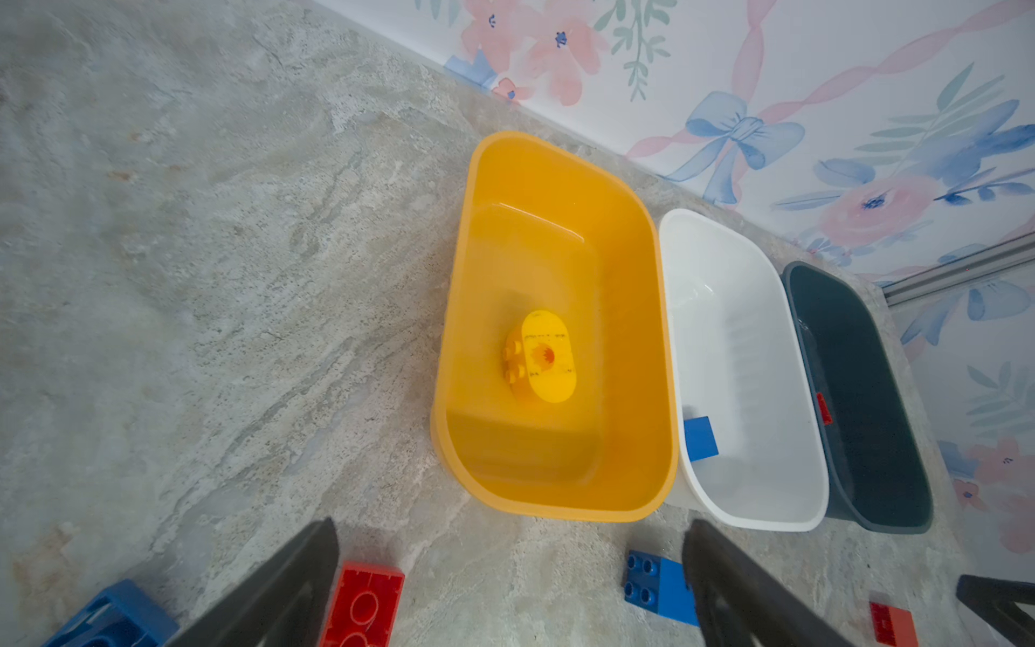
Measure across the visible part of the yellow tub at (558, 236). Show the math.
Actual span ≈ 24.5 cm
Opposite edges: (544, 516), (591, 165)
Apparent span = √((591 − 544)² + (516 − 165)²) = 354 px
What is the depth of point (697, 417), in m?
0.344
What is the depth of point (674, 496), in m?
0.266
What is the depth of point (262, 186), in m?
0.246
